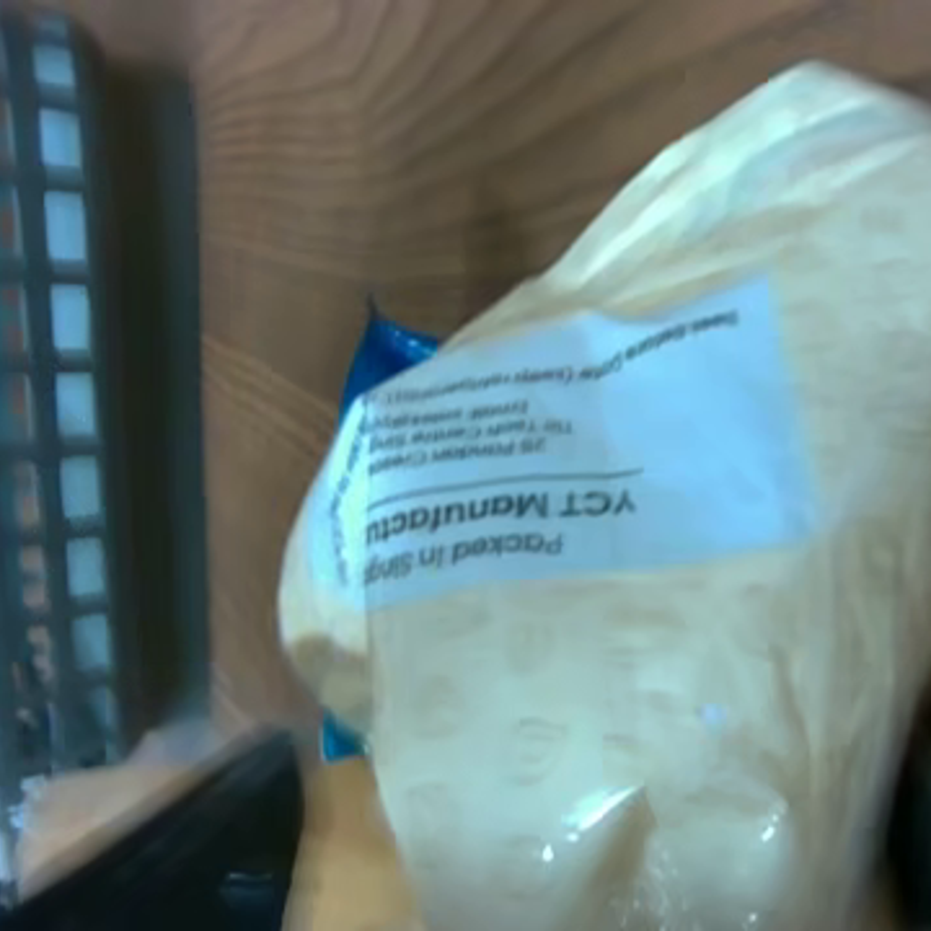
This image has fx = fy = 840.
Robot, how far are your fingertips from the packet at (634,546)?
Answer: Estimated at 29mm.
